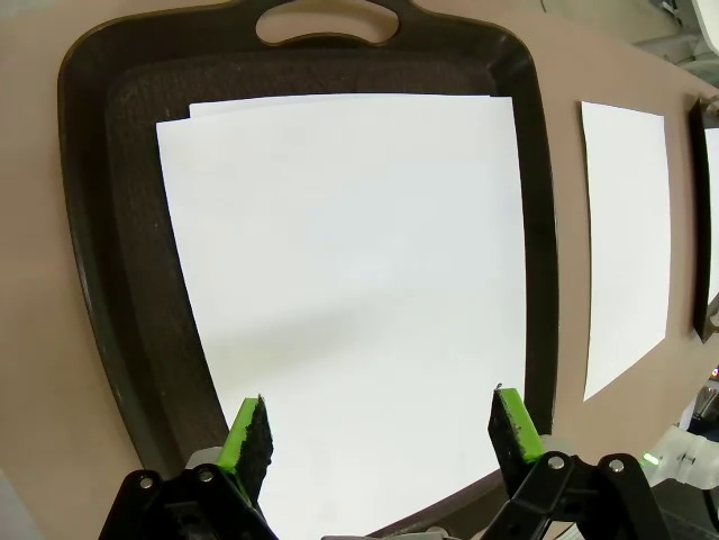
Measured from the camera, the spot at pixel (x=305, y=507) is 23.7 centimetres away.
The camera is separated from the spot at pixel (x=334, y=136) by 21.3 centimetres.
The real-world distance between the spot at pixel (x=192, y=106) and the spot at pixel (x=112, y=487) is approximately 22.0 centimetres.
